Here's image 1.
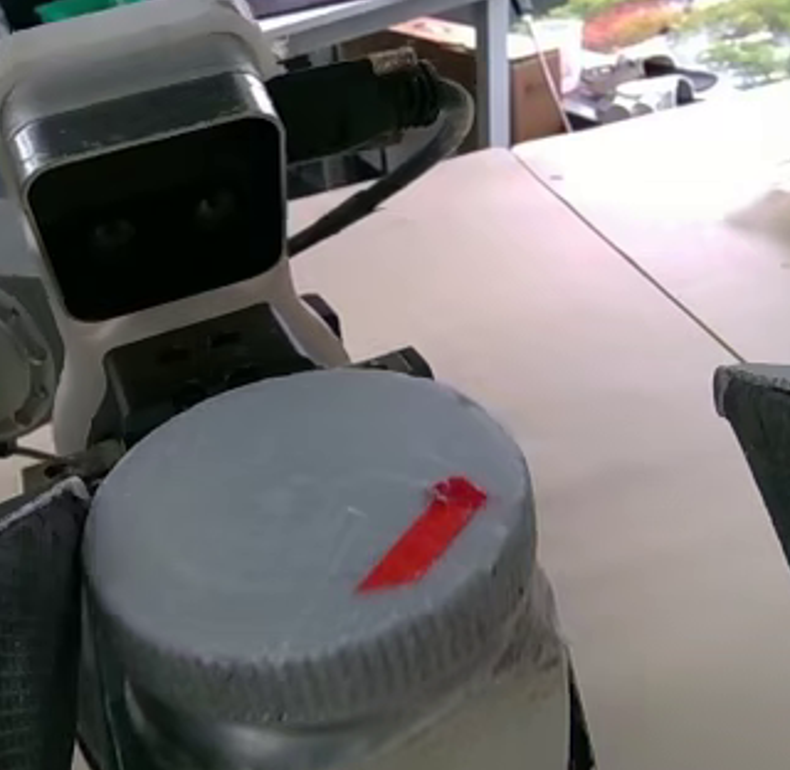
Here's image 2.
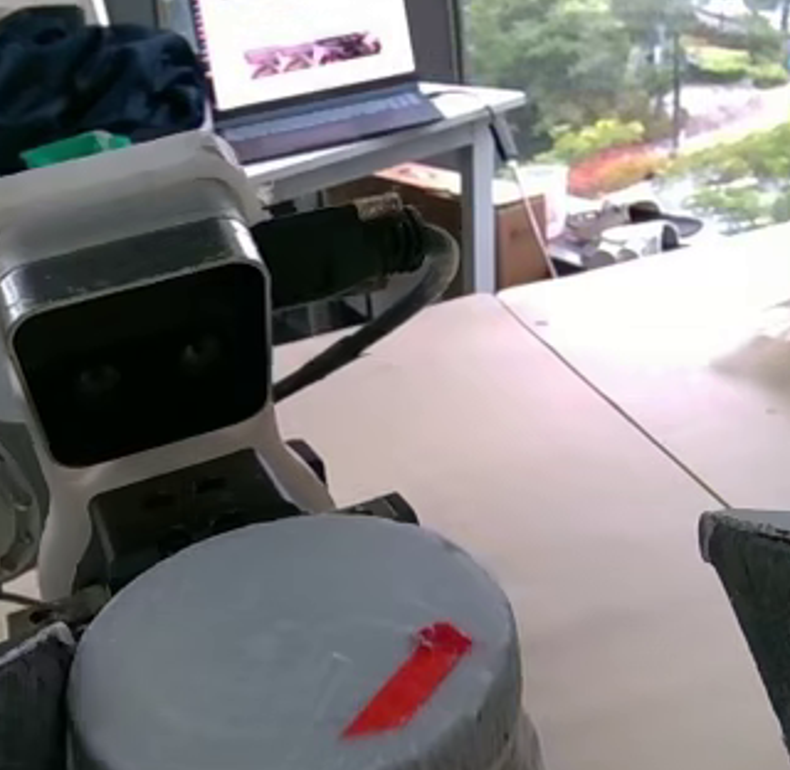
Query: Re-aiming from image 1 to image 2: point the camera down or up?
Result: Up.
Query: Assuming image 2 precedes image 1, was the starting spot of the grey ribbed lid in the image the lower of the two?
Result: Yes.
